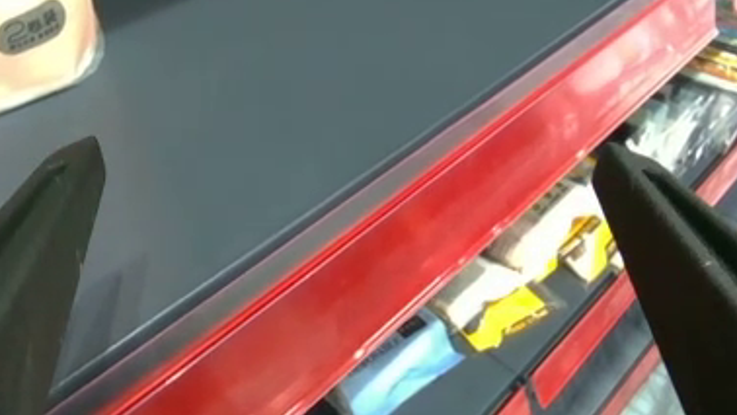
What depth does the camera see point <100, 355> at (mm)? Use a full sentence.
The camera sees point <100, 355> at a depth of 142 millimetres.
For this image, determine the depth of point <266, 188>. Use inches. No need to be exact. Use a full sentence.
Point <266, 188> is at a depth of 7 inches.
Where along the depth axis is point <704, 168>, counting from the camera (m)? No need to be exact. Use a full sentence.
The distance from the camera to point <704, 168> is 0.83 metres.
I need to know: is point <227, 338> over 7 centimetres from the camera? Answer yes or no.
Yes.
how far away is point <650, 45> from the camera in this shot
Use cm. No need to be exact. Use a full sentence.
In camera coordinates, point <650, 45> has a depth of 29 centimetres.
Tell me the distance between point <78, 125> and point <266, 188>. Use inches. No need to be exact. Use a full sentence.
Measured point to point, point <78, 125> and point <266, 188> are 3 inches apart.
